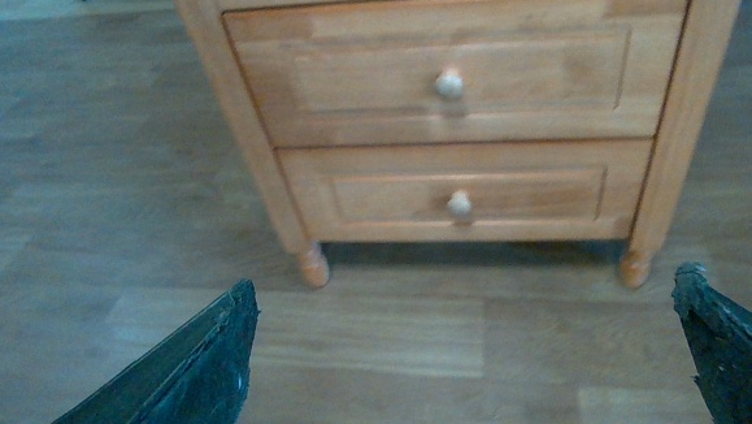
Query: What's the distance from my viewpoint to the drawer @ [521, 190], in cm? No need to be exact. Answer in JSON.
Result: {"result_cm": 54}
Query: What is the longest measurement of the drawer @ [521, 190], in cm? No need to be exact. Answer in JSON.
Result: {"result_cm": 37}
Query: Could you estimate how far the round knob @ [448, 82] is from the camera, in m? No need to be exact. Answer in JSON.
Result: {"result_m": 0.44}
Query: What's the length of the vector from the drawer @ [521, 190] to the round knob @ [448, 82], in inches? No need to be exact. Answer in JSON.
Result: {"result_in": 6}
